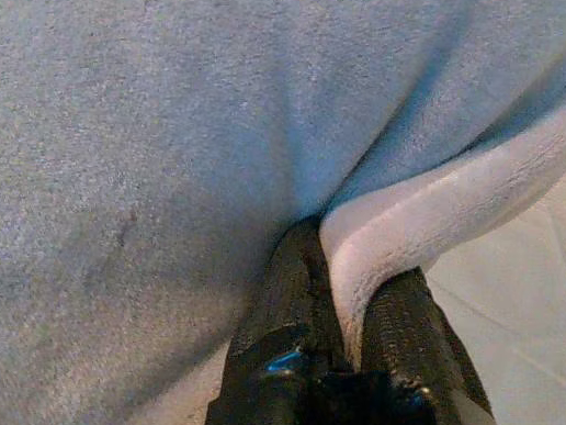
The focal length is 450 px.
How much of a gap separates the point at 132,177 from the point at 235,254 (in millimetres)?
25

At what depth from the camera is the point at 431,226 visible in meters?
0.08

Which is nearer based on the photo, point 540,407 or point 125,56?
point 125,56

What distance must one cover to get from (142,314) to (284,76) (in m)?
0.05

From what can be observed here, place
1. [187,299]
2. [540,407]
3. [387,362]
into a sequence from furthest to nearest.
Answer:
[540,407] > [187,299] > [387,362]

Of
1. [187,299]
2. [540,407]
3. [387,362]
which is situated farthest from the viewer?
[540,407]

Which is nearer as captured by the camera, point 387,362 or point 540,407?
point 387,362

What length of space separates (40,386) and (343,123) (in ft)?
0.22

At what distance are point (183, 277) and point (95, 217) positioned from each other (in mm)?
18

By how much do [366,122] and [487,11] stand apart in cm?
2.7

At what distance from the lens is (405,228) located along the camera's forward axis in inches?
3.00

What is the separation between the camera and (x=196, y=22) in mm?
69

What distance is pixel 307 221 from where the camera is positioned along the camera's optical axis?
0.294 ft

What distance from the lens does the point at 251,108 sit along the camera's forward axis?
75 millimetres

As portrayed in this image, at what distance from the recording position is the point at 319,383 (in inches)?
2.43

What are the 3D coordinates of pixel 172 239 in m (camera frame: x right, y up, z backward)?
(-0.019, -0.005, -0.077)

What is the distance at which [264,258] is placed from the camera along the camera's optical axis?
0.296 ft

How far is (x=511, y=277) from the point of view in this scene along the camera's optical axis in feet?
0.92

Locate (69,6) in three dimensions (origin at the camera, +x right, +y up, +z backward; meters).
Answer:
(-0.033, 0.032, -0.069)

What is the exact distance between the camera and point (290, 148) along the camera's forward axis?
8.1 cm

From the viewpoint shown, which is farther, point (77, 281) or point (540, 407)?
point (540, 407)

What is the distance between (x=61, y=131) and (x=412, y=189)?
60 mm

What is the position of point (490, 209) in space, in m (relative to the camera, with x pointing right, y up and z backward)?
(0.038, 0.001, -0.081)
